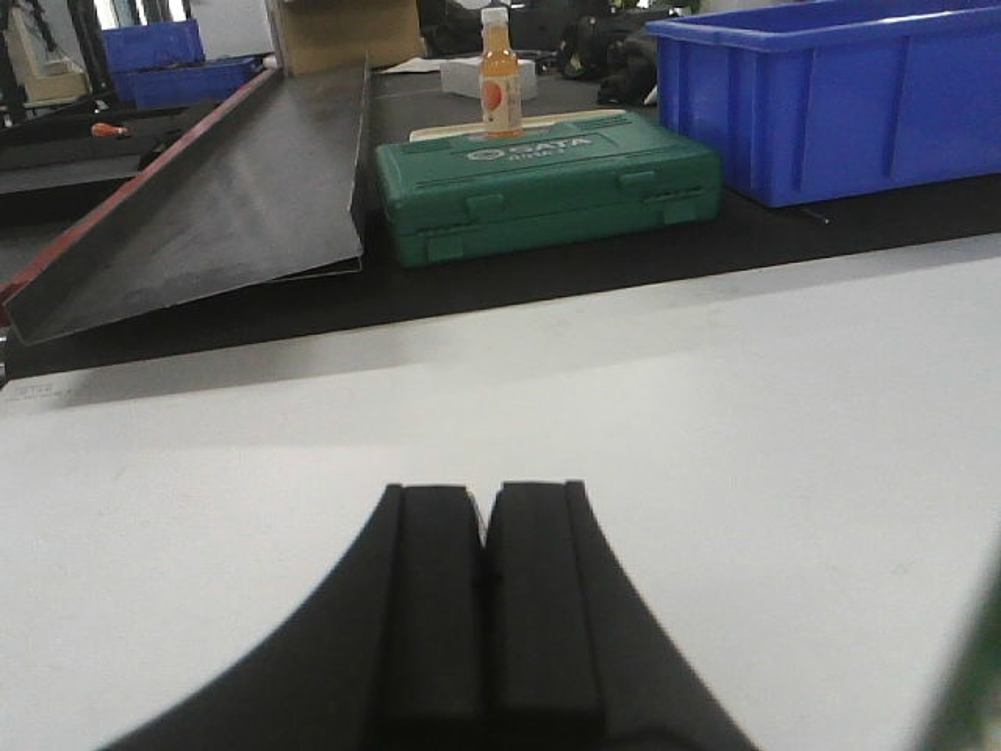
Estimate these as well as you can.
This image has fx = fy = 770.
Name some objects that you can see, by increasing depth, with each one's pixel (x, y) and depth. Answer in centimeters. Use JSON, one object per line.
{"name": "green plastic tool case", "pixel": [465, 196], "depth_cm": 75.3}
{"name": "blue plastic bin", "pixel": [817, 100], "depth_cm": 77.2}
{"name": "orange juice bottle", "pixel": [499, 68], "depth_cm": 117.2}

